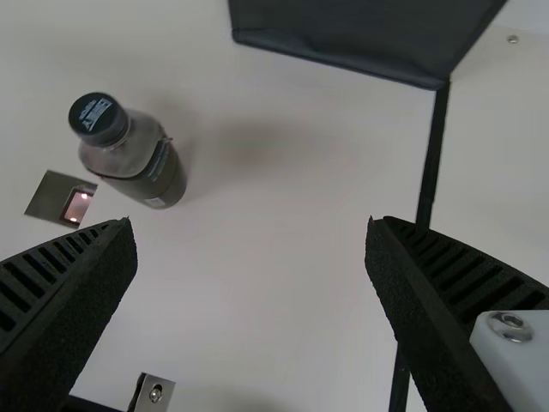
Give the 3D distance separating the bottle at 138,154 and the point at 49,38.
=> About 0.334 m apart.
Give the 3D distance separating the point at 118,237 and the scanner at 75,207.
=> About 0.353 m apart.
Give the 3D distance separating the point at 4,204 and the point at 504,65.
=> About 0.675 m apart.
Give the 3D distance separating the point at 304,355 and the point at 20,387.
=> About 0.330 m apart.
